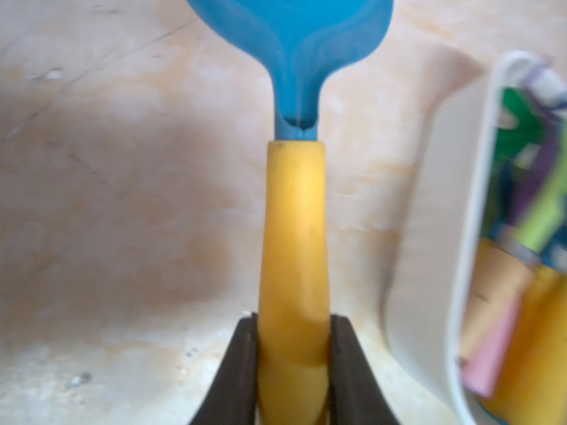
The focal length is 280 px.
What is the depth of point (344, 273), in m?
0.193
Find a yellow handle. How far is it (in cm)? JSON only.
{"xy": [294, 311], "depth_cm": 7.3}
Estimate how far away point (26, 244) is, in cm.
13.0
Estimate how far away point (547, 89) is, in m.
0.222
